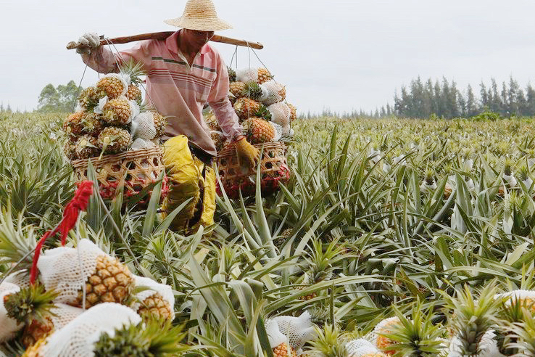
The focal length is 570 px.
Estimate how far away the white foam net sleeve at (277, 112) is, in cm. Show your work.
Endpoints: (282, 101), (282, 127)
Actual size ≈ 19.1 cm
Size in pixels = 127 - 101 = 26 px
Depth = focal length × actual size / size in pixels = 570 × 19.1 / 26 = 418.7 cm
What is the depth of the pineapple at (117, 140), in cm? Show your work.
Endpoints: (97, 140), (131, 140)
Actual size ≈ 18.1 cm
Size in pixels = 131 - 97 = 34 px
Depth = focal length × actual size / size in pixels = 570 × 18.1 / 34 = 303.4 cm
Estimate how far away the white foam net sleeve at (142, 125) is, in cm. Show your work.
Endpoints: (145, 111), (145, 140)
Actual size ≈ 16.3 cm
Size in pixels = 140 - 111 = 29 px
Depth = focal length × actual size / size in pixels = 570 × 16.3 / 29 = 320.4 cm
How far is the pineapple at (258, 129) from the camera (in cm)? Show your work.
Endpoints: (242, 130), (275, 130)
Actual size ≈ 22.7 cm
Size in pixels = 275 - 242 = 33 px
Depth = focal length × actual size / size in pixels = 570 × 22.7 / 33 = 392.1 cm
